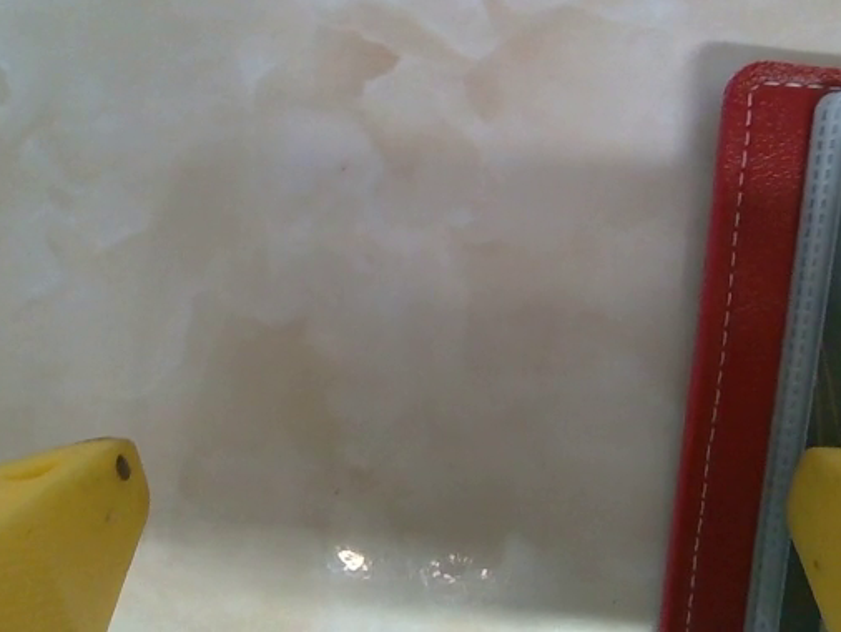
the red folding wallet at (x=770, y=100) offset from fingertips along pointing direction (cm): 2.9
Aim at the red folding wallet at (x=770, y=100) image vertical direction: up
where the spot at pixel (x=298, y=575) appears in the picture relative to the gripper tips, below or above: below
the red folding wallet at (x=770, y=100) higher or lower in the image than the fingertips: higher
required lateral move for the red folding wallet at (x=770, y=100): right
